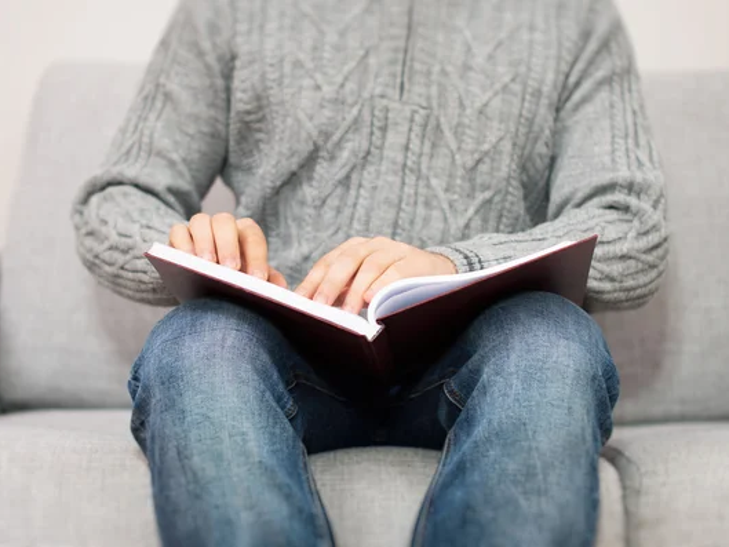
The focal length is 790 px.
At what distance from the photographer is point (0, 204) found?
4.97ft

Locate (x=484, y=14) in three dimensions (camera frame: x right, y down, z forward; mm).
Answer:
(157, -340, 1040)

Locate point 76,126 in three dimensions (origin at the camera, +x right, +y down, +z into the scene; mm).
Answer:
(-447, -229, 1232)

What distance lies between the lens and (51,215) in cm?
119

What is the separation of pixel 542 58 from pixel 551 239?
31 centimetres

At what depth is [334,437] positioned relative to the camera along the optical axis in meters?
0.81

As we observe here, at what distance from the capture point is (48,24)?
1.47m

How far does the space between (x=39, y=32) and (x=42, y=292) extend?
58 centimetres

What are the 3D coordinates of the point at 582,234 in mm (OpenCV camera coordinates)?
(229, -41, 833)

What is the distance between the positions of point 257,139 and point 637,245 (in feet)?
1.60

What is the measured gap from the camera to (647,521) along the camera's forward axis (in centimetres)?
69

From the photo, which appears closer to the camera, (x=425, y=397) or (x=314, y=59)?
(x=425, y=397)

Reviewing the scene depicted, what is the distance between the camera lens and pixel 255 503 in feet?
1.73

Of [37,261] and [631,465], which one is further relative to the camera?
[37,261]

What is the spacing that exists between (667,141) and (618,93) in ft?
0.74

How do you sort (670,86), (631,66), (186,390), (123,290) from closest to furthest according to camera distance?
(186,390) → (123,290) → (631,66) → (670,86)

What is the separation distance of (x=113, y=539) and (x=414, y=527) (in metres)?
0.26

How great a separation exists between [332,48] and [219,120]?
0.17m

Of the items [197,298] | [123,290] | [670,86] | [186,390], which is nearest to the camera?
[186,390]

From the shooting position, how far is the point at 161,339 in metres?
0.66

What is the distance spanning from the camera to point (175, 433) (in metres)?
0.58

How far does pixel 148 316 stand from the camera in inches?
46.4

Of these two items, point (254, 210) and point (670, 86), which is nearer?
point (254, 210)
